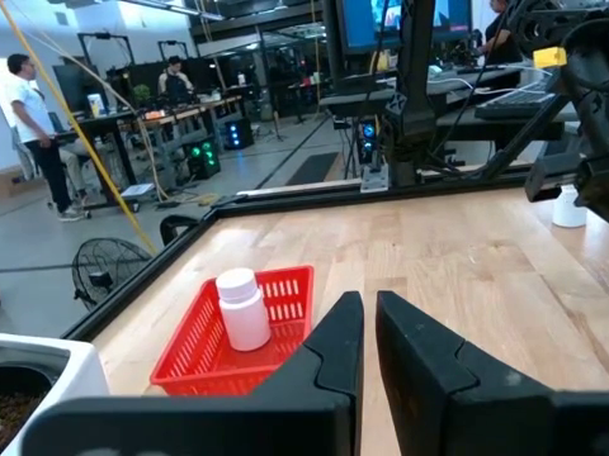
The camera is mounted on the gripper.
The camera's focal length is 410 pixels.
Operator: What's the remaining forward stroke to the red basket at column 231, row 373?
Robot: About 13.0 cm along the axis.
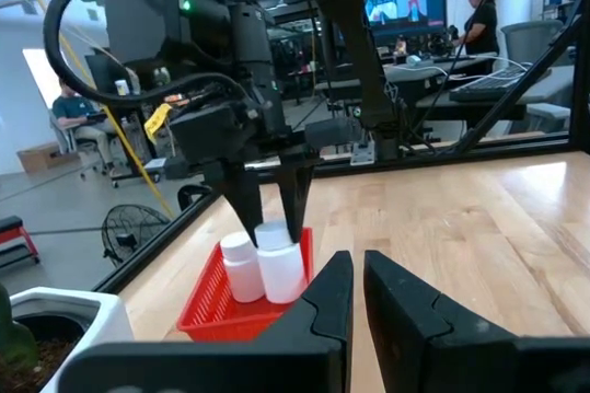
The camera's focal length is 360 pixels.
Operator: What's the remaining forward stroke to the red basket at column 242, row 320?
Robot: About 13.1 cm along the axis.
